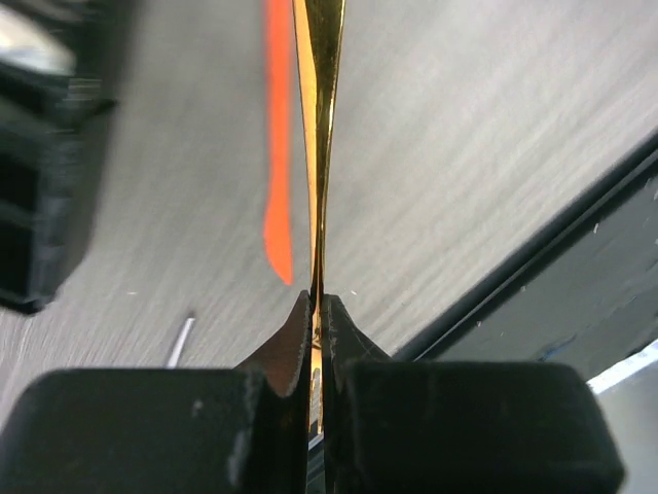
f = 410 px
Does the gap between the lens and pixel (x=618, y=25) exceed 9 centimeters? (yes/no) Yes
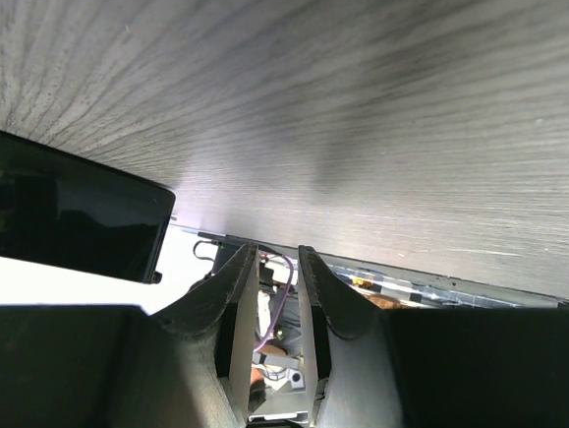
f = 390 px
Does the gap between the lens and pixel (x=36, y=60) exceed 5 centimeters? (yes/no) Yes
